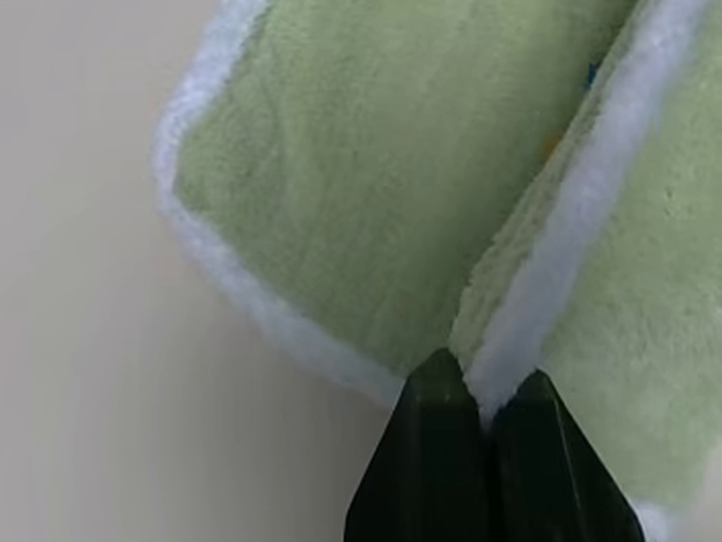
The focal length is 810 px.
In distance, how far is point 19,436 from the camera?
230 millimetres

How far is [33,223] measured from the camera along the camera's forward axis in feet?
0.773

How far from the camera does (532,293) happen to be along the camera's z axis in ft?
0.364

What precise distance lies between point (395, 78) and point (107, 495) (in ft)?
0.441

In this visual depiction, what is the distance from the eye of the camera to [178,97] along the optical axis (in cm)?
22.4

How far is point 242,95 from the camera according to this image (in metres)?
0.210

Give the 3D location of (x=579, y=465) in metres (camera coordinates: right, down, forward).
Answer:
(0.024, 0.022, 0.089)

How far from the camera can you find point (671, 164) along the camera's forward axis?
16.0cm

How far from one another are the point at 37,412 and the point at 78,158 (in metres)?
0.072

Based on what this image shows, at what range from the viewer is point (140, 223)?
0.741 feet

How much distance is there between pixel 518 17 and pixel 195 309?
111 mm

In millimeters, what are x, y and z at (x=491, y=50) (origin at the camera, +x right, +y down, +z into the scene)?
(30, -49, 182)

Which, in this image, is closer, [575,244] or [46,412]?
[575,244]

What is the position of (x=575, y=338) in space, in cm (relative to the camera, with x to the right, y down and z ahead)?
(4.3, 1.4, 16.1)

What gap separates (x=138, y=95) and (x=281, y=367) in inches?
3.46

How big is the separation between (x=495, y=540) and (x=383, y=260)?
0.380ft

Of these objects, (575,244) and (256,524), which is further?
(256,524)

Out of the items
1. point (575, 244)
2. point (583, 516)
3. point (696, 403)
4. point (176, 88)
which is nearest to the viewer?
point (583, 516)

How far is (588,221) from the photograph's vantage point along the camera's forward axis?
4.64 inches

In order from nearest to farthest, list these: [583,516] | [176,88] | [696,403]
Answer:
[583,516]
[696,403]
[176,88]

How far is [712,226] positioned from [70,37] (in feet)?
0.602

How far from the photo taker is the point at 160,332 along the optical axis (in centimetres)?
22.1

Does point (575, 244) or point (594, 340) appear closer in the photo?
point (575, 244)
